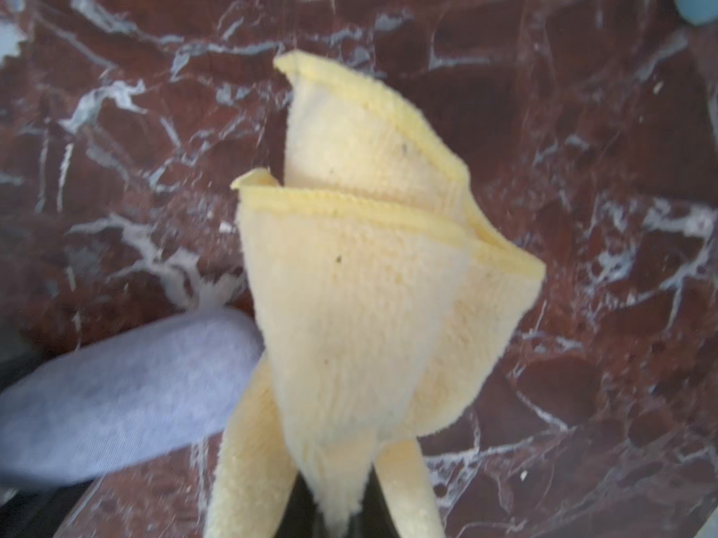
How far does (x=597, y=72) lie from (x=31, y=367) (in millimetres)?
329

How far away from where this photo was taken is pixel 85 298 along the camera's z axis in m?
0.155

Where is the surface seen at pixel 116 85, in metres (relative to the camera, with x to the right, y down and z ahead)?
(-0.114, -0.081, 0.133)

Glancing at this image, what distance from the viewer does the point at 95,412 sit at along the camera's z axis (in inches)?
5.19

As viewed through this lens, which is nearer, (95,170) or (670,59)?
(95,170)

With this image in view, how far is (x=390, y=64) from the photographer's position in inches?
6.01

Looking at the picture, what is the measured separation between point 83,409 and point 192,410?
4.8 centimetres

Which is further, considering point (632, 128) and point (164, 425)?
point (632, 128)

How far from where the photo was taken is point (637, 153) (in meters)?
0.189

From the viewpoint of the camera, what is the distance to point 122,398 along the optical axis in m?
0.133

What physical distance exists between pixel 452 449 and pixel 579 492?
12.4 centimetres

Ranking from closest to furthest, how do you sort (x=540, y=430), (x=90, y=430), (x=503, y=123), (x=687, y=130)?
1. (x=90, y=430)
2. (x=503, y=123)
3. (x=687, y=130)
4. (x=540, y=430)

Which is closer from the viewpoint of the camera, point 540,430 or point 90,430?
point 90,430

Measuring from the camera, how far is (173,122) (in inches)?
5.57

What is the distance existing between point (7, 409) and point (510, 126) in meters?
0.283

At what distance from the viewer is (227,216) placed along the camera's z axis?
15.7cm

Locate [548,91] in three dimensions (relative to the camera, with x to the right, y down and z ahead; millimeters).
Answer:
(100, -88, 171)

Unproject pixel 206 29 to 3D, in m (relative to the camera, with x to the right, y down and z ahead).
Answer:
(-0.071, -0.103, 0.134)

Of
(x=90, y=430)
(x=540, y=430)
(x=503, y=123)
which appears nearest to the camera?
(x=90, y=430)

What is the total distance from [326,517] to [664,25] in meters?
0.259

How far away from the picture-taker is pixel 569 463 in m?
0.251

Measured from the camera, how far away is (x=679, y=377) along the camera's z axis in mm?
244

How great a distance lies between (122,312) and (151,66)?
120 mm
